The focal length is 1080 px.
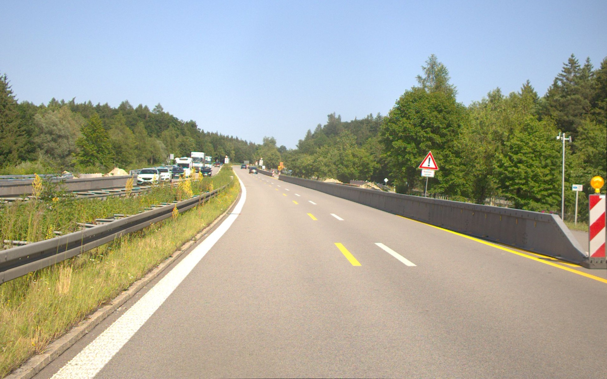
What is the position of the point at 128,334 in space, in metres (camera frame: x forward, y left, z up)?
(10.27, 1.64, -1.40)

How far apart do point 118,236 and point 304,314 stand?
508 centimetres

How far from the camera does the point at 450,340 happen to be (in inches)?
393

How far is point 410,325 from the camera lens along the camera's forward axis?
36.2 ft

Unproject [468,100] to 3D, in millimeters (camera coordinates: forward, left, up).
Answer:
(78932, -12141, 6144)

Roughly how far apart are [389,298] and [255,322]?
270 centimetres

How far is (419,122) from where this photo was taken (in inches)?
3071

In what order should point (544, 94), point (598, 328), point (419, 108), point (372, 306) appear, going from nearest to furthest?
1. point (598, 328)
2. point (372, 306)
3. point (544, 94)
4. point (419, 108)

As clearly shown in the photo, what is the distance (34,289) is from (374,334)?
352 centimetres

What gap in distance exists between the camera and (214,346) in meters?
9.58

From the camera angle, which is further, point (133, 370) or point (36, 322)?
point (36, 322)

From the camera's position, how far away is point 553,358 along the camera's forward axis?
29.6 feet

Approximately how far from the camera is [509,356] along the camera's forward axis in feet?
30.0

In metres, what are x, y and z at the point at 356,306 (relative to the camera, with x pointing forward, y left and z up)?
(12.44, -0.63, -1.38)

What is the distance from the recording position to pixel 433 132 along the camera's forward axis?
7714 centimetres

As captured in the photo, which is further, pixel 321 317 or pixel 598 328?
pixel 321 317

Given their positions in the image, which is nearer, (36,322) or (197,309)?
(36,322)

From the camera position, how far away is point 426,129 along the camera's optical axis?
77.7 meters

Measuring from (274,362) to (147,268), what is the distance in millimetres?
6337

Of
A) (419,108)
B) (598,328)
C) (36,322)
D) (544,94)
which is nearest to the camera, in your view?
(36,322)

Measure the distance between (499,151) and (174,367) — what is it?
1797 inches

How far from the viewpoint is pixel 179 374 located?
327 inches

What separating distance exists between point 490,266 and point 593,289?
3605 mm
